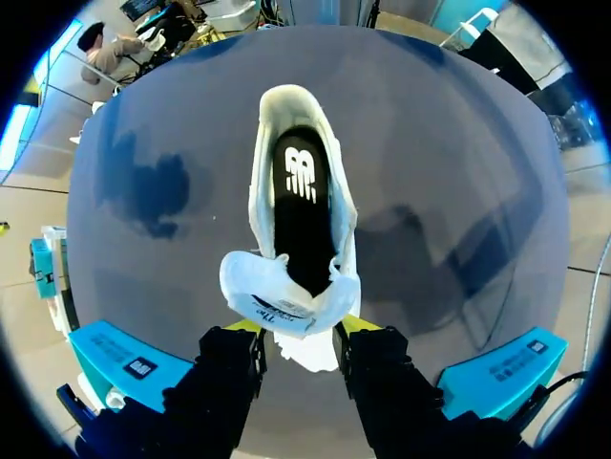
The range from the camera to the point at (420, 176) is 22.8 centimetres.
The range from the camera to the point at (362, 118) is 23.4 centimetres.
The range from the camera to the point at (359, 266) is 23.7 centimetres.
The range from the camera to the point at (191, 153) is 25.6 centimetres.
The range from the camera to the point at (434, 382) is 22.4 centimetres.
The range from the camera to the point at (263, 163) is 16.5 centimetres.
